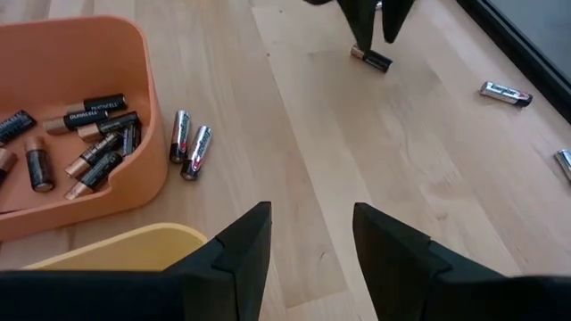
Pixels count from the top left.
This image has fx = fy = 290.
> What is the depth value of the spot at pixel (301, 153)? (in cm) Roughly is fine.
27 cm
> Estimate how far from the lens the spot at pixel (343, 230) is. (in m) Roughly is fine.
0.23 m
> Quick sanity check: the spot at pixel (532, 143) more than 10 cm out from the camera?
yes
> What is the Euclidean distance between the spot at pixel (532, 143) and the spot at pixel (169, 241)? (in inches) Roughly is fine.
14 in
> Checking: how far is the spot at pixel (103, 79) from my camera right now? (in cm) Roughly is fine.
26 cm
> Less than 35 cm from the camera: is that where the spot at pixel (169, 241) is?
yes
